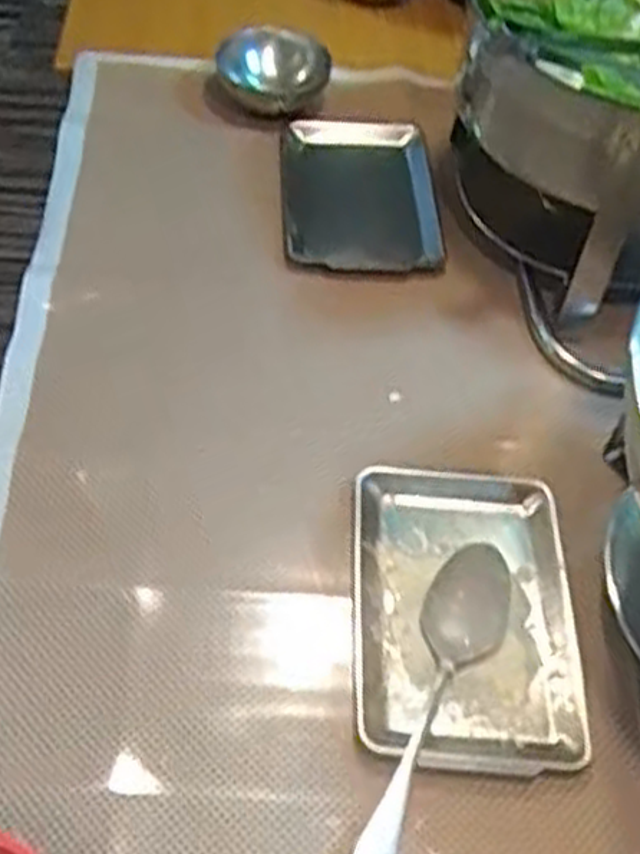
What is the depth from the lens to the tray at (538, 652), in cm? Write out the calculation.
Opposite edges: (470, 473), (470, 774)
Actual size across the view ≈ 19.8 cm
Size in pixels = 774 - 473 = 301 px
Focal length ≈ 1030 px
Distance = focal length · actual size / size in pixels = 1030 · 19.8 / 301 = 67.8 cm
